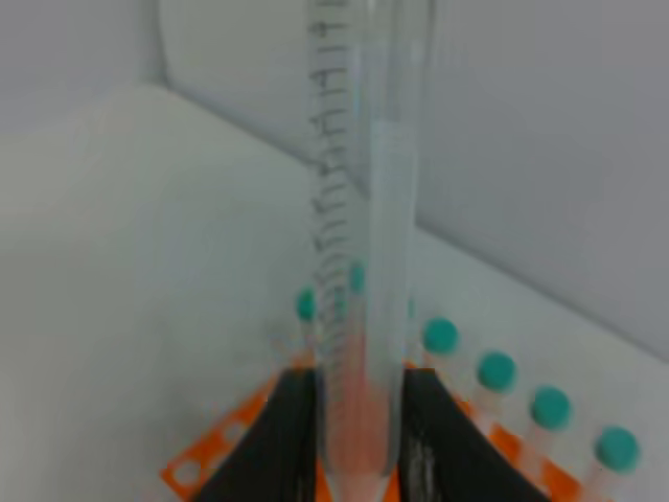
Please report the distance between the lens and the point at column 491, row 281. Tell me briefly.

Depth: 57.1 centimeters.

how far is it the point at column 116, row 178 to the point at column 484, row 58
Tell me briefly.

Roughly 39.6 centimeters in a straight line.

Figure out the depth difference between the point at column 273, row 208 and the closer point at column 587, row 126
Tell me briefly.

Approximately 18.4 centimeters.

Distance of the point at column 290, row 172 from the lens? Tell me briefly.

Close to 69.2 centimeters.

What depth would a depth sensor at the camera report for the point at column 484, row 58? Tell me briefly.

It's roughly 48.6 centimeters from the lens.

